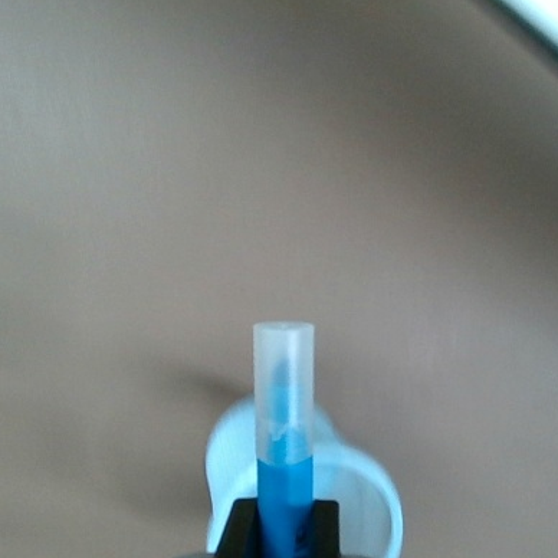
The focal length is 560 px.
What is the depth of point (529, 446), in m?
0.389
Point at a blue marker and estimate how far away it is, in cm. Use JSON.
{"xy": [282, 344], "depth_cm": 14.5}
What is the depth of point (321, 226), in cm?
32.1
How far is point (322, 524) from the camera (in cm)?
14.2
